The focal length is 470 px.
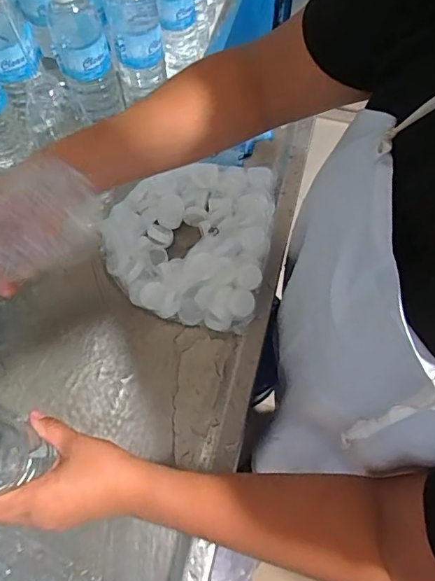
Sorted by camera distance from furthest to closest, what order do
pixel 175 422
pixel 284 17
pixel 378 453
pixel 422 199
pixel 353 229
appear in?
pixel 284 17, pixel 175 422, pixel 378 453, pixel 353 229, pixel 422 199

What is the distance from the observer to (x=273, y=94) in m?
0.416

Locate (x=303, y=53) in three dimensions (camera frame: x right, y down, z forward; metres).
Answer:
(0.074, -0.204, 0.393)

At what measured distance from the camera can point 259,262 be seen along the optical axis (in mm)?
560

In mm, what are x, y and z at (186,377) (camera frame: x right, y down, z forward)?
(-35, 99, 545)

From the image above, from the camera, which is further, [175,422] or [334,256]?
[175,422]

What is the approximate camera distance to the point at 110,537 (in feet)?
1.613

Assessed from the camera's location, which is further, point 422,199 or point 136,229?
point 136,229

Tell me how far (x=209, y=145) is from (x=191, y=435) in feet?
0.999

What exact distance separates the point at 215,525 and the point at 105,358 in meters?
0.234

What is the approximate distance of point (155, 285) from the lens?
55.0 centimetres

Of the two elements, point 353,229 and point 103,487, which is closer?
point 353,229

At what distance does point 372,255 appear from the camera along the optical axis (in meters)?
0.280

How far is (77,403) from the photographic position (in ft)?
1.754

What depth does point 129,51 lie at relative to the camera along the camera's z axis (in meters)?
0.555

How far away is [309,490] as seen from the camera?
38.8cm

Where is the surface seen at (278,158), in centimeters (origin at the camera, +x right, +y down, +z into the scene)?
(8.7, -18.8, 65.9)

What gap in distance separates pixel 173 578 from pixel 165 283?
0.299m

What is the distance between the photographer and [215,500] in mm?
388

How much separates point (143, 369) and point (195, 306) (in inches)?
3.68

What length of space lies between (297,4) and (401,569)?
5.465 ft

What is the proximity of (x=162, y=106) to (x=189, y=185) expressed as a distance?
0.180m

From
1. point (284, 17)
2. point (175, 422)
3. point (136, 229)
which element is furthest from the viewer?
point (284, 17)
